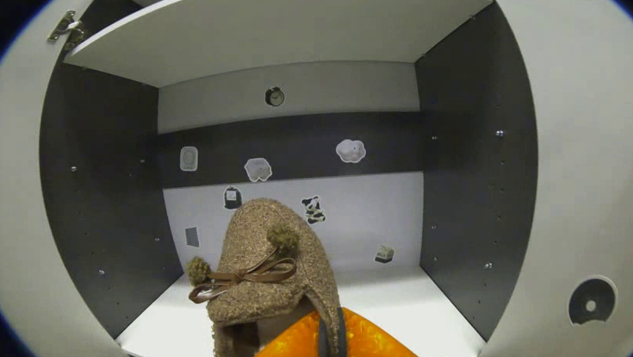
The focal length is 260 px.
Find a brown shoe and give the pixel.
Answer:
[268, 271]

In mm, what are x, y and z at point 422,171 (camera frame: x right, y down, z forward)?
(208, -17, 453)

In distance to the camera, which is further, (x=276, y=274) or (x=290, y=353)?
(x=276, y=274)

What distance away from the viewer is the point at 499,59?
180 mm

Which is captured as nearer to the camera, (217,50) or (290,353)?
(290,353)

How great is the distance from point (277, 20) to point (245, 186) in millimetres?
333

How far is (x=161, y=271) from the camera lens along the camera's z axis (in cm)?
39.9

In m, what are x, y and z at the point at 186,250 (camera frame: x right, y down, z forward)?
(-0.289, 0.174, 0.473)

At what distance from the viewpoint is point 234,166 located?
18.05 inches

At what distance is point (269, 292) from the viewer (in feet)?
0.388

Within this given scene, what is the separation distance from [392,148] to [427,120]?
0.305 ft

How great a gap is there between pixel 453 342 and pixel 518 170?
251 mm

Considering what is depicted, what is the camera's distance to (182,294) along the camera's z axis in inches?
15.10

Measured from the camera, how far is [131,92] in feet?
1.167

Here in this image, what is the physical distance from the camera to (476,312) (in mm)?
231

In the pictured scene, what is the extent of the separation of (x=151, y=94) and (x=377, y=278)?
649mm

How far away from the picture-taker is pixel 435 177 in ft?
1.306

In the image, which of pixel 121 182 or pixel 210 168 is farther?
pixel 210 168
